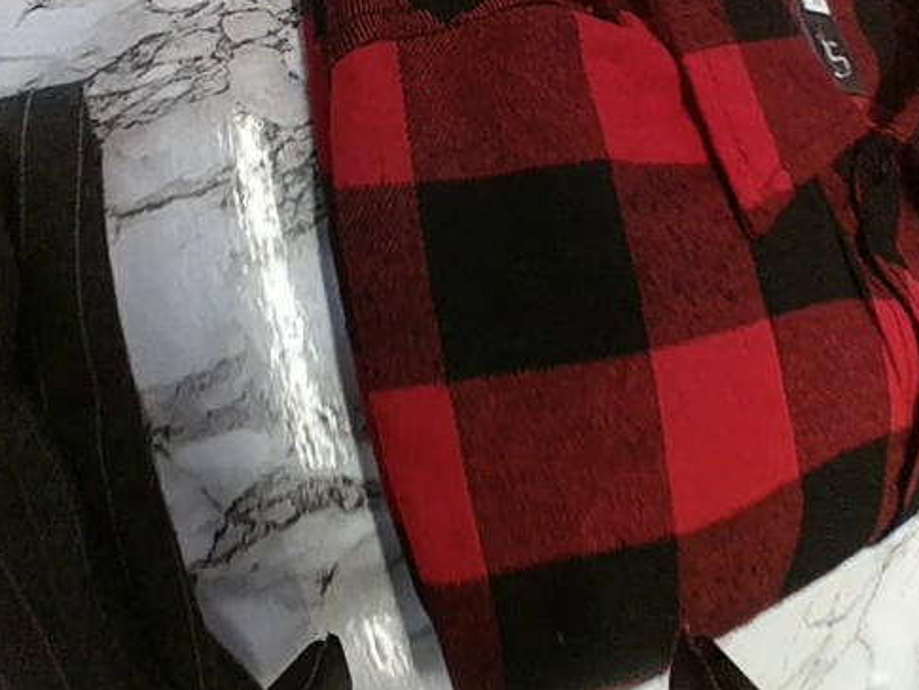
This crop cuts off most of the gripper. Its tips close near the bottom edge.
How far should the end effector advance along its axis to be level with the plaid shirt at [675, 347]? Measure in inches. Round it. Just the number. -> 2
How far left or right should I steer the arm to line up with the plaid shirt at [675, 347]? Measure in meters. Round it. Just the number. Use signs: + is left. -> -0.03
